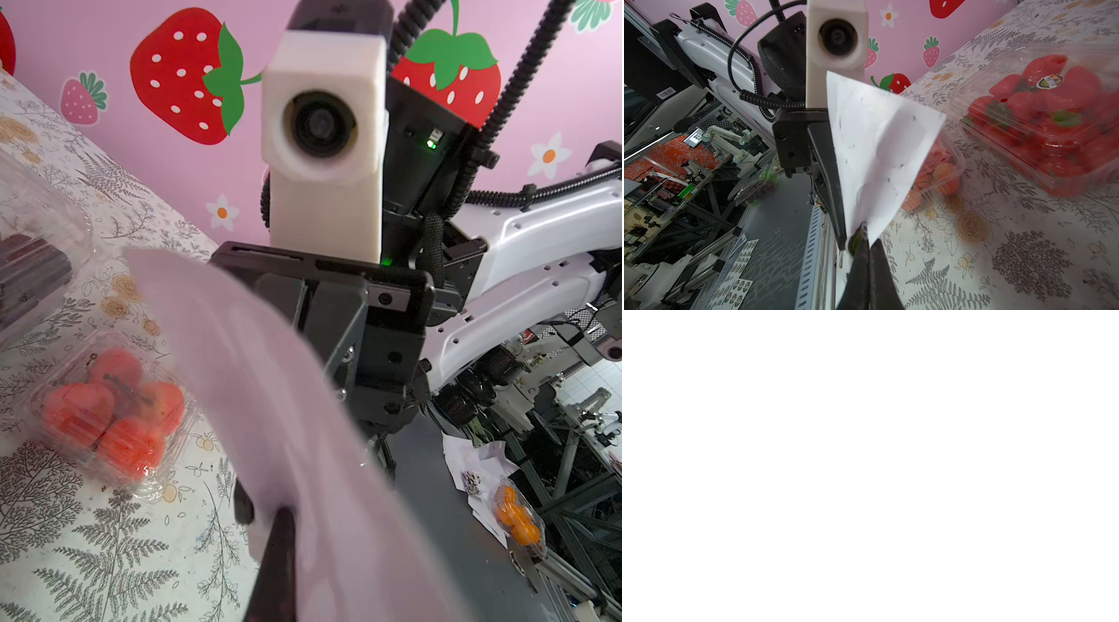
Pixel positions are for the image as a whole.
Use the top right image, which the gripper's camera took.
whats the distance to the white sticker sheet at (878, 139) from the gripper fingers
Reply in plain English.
The white sticker sheet at (878, 139) is located 6.3cm from the end effector's fingertips.
